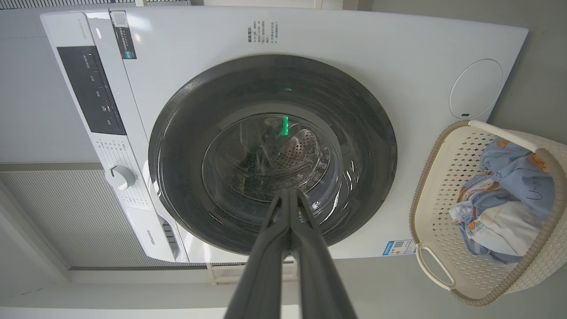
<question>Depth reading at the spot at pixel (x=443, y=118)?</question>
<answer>42.2 cm.</answer>
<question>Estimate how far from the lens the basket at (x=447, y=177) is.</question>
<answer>46.1 cm.</answer>
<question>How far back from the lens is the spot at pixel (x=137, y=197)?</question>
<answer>49.4 cm.</answer>
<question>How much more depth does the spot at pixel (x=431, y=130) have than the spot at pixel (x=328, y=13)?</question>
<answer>11.2 cm.</answer>
